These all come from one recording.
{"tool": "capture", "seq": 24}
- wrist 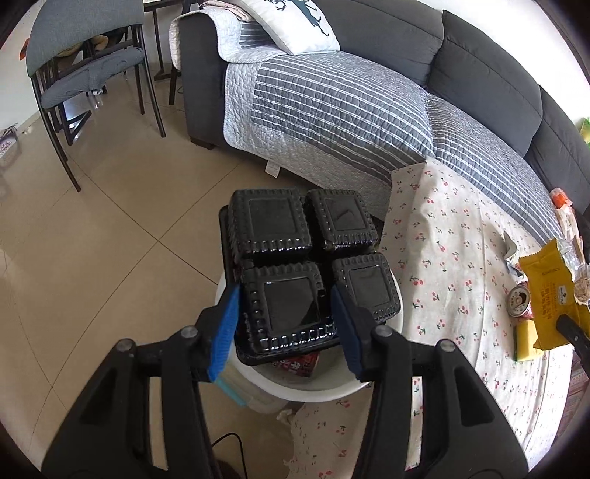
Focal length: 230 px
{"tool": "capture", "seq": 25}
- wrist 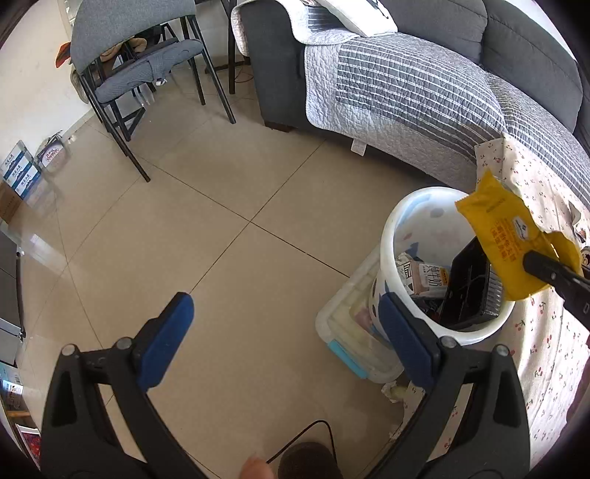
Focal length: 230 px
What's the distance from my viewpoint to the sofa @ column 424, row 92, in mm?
It's roughly 369mm from the lens.
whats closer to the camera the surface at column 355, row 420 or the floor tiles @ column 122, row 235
It's the surface at column 355, row 420.
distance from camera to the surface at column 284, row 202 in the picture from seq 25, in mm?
Its depth is about 628mm.
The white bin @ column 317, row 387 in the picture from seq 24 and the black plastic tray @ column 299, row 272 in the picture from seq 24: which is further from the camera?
Probably the white bin.
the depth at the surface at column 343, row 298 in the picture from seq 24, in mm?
Close to 98mm.
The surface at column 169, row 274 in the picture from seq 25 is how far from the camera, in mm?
That's 545mm.
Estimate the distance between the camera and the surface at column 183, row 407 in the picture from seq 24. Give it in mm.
Roughly 41mm from the viewpoint.
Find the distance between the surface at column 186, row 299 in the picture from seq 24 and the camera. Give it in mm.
It's roughly 476mm from the lens.
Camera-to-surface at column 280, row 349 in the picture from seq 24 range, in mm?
105mm.
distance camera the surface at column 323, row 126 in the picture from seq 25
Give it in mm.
627mm.
